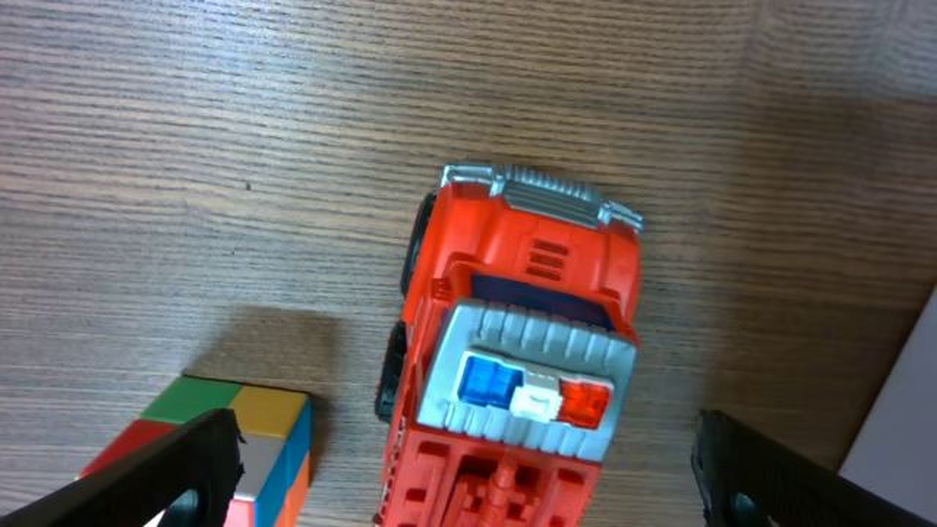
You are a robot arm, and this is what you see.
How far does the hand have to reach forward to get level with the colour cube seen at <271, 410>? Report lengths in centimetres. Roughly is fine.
Approx. 5 centimetres.

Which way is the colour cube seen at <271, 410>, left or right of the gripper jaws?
Easy: left.

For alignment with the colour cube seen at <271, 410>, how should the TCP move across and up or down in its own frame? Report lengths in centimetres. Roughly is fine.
It's 7 centimetres to the left and 4 centimetres down in the gripper's frame.

